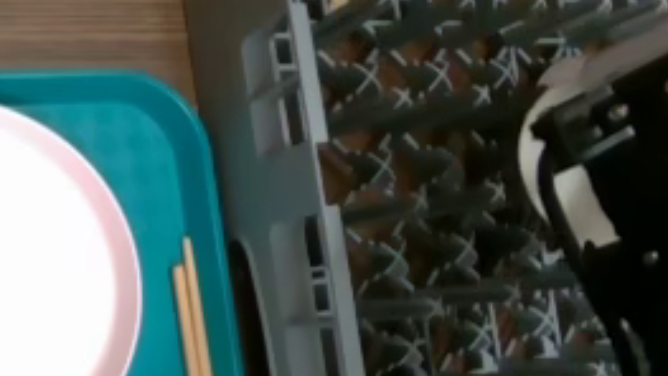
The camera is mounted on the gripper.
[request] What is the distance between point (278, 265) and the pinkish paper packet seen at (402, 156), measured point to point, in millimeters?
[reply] I can't see the pinkish paper packet here.
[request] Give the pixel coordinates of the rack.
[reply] (433, 90)
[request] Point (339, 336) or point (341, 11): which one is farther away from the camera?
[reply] Point (341, 11), I'd say.
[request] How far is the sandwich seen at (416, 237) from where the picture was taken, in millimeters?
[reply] I can't answer that: there isn't a sandwich in the photo.
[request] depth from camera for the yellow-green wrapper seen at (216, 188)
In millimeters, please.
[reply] I can't answer that: there isn't a yellow-green wrapper in the photo.
